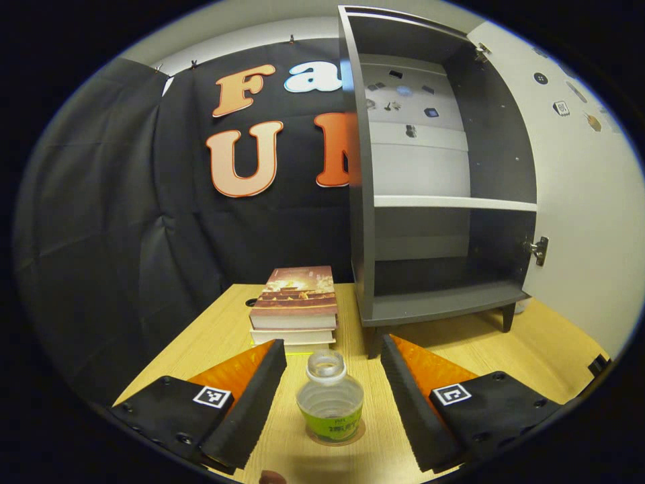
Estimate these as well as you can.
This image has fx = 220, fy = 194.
est. distance the surface at (191, 348) to the surface at (365, 174): 561 millimetres
the surface at (239, 226) compared to the surface at (416, 191), nearer: The surface at (416, 191)
nearer item, the surface at (267, 126) vs the surface at (365, 174): The surface at (365, 174)
depth at the surface at (464, 154): 497 millimetres
lens-to-surface at (240, 220) distance: 773 millimetres
the surface at (191, 348) depth (from camera): 390 millimetres
the surface at (239, 226) ↔ the surface at (267, 126) distance: 449 millimetres
